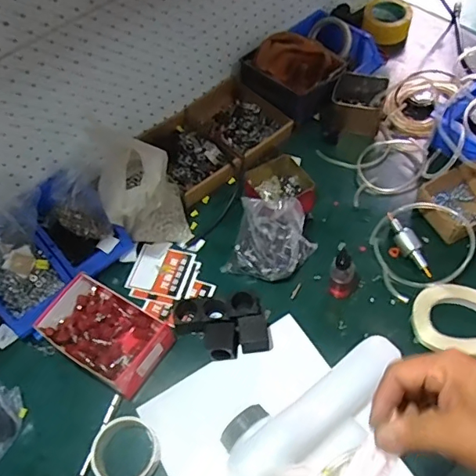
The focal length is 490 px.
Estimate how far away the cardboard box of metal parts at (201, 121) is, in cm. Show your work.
Endpoints: (183, 194), (293, 121)
Physical span ≈ 25.9 cm
Span in pixels = √((293 − 183)² + (194 − 121)²) = 132 px
Depth = focal length × physical span ÷ span in pixels = 490 × 25.9 ÷ 132 = 96.1 cm
